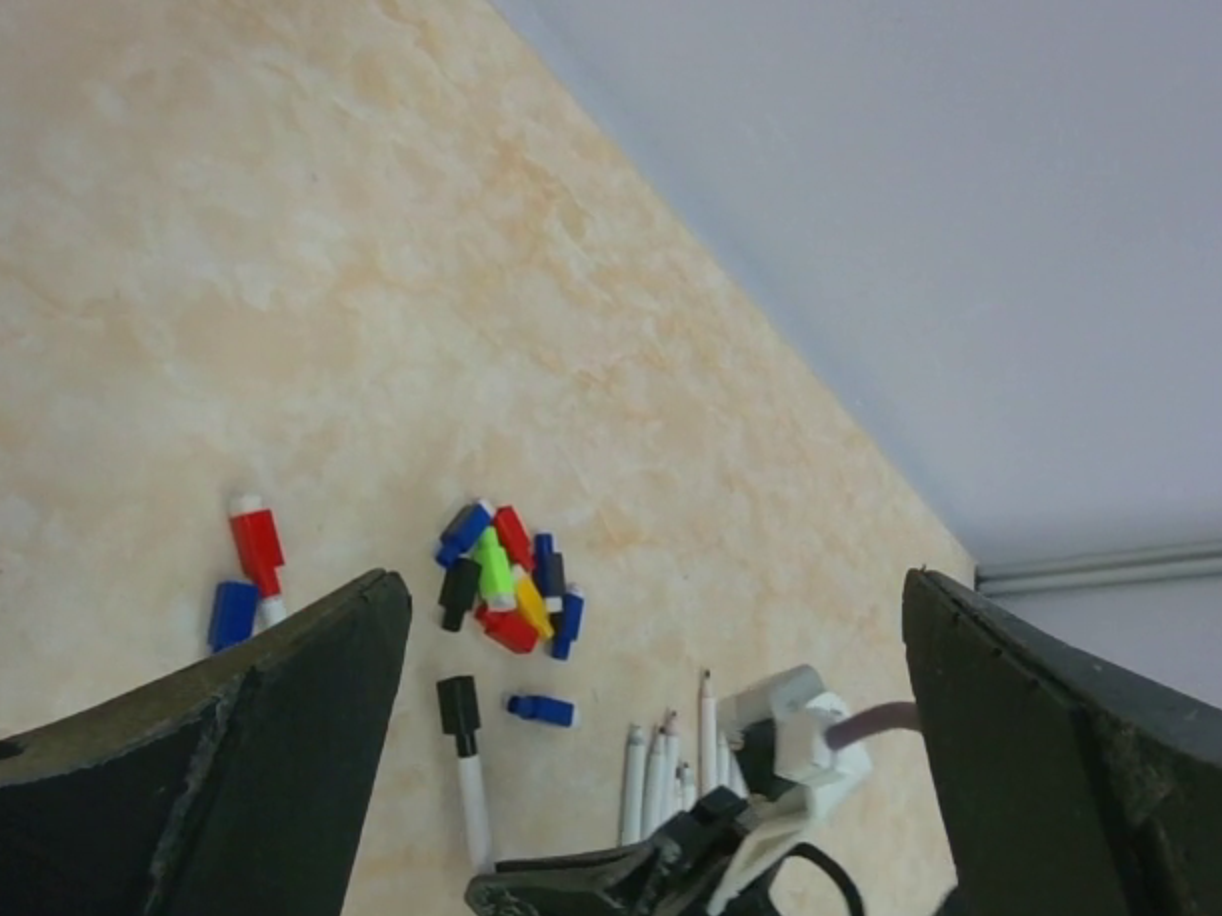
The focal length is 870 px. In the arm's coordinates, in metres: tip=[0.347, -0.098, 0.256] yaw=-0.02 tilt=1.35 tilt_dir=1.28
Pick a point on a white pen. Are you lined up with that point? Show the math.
White pen: at (635, 731)
Going straight down, the gripper lands at: (125, 691)
Gap right in the picture ≈ 0.266 m
Gap up in the picture ≈ 0.003 m
Picture right, in the arm's axes = (cos(yaw), sin(yaw)) = (cos(-0.02), sin(-0.02)) = (1.000, -0.020)
Picture up, in the arm's axes = (-sin(yaw), cos(yaw)) = (0.020, 1.000)
Move = gap right × picture right + gap up × picture up = 0.266 × (1.000, -0.020) + 0.003 × (0.020, 1.000) = (0.266, -0.002) m
Goal = tip + move = (0.347, -0.098) + (0.266, -0.002) = (0.613, -0.100) m
Distance to move = √(0.266² + (-0.002)²) = 0.266 m
Lined up (within 0.02 m)? 0.266 ≥ 0.02, so no
